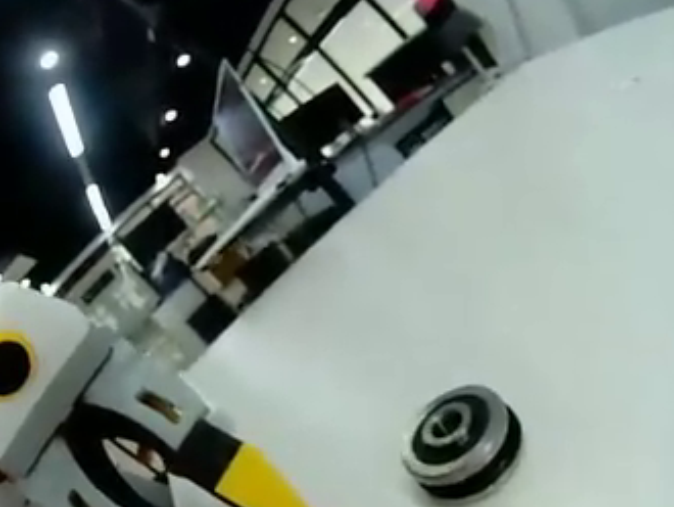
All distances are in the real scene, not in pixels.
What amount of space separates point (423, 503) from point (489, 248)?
0.189 metres

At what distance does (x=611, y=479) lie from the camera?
9.7 cm

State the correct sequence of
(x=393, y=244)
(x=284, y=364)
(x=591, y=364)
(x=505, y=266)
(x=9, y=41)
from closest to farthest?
(x=591, y=364) → (x=505, y=266) → (x=284, y=364) → (x=393, y=244) → (x=9, y=41)

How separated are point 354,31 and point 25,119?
9.301 feet

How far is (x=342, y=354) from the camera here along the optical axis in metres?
0.292

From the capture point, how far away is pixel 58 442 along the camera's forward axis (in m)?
0.141

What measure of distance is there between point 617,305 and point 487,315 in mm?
75

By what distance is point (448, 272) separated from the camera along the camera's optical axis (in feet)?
0.965

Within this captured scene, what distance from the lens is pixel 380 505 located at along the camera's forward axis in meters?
0.148

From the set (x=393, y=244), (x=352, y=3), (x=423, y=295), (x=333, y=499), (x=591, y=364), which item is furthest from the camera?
(x=352, y=3)

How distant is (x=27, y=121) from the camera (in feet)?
8.651

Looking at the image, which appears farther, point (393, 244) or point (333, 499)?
point (393, 244)

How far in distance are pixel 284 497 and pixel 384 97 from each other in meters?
3.910

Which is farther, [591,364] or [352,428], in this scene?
[352,428]

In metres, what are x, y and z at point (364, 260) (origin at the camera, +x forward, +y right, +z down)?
(0.448, 0.028, 0.007)

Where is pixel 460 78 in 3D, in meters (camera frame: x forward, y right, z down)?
(2.256, 0.705, -1.019)

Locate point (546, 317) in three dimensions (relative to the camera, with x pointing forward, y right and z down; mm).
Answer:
(184, 98, 25)

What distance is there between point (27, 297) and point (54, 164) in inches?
168.91

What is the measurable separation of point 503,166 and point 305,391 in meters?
0.297

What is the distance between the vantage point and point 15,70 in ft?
6.857

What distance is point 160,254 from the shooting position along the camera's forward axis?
12.213ft

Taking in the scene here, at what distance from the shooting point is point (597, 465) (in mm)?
105

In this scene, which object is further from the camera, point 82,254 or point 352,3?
point 82,254
